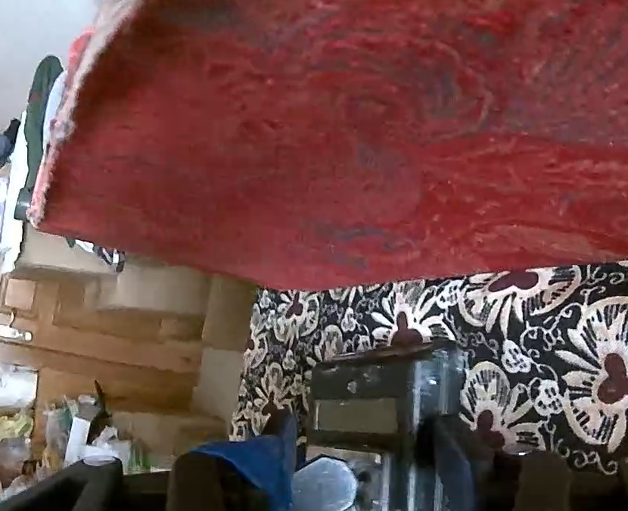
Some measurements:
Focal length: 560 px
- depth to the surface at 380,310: 8.2 in
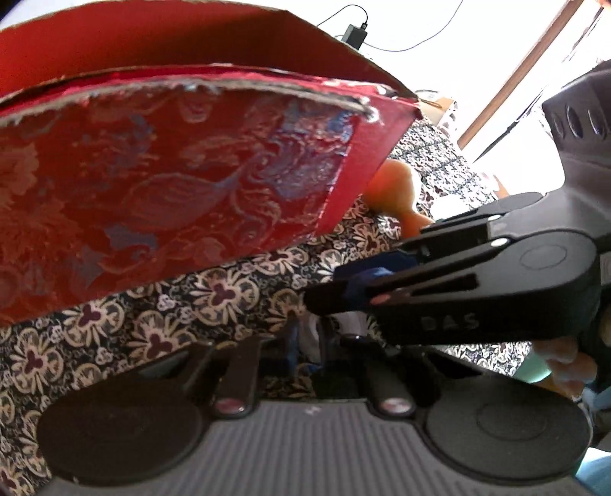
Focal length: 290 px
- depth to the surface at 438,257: 5.7 in
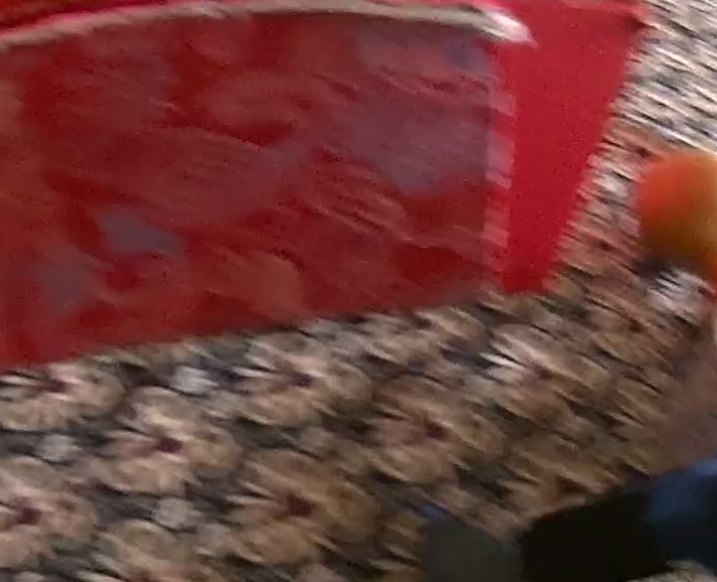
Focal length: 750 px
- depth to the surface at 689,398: 8.8 in
